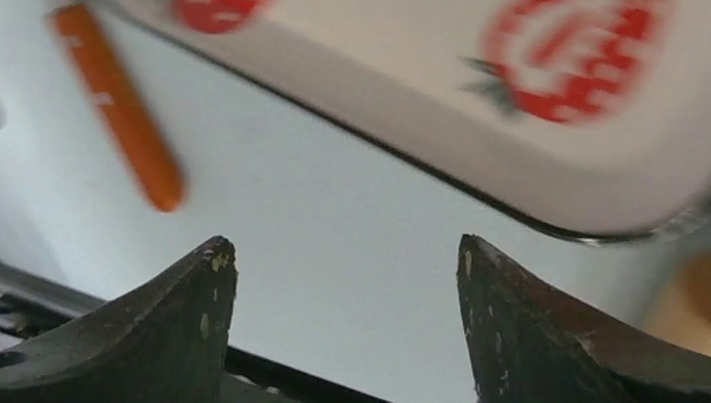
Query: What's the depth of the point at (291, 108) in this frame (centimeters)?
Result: The depth of the point at (291, 108) is 25.6 centimeters.
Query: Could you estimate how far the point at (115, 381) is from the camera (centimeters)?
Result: The distance from the camera to the point at (115, 381) is 7.2 centimeters.
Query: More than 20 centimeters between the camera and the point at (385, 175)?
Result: Yes.
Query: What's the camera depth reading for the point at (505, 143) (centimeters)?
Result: From where the picture was taken, the point at (505, 143) is about 21.6 centimeters away.
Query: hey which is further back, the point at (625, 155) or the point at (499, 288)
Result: Looking at the point at (625, 155) and the point at (499, 288), the one further back is the point at (625, 155).
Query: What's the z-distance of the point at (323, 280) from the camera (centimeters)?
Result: Looking through the camera, the point at (323, 280) is about 32.1 centimeters away.
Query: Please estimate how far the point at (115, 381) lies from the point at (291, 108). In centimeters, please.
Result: The point at (291, 108) lies at a distance from the point at (115, 381) of about 19.4 centimeters.
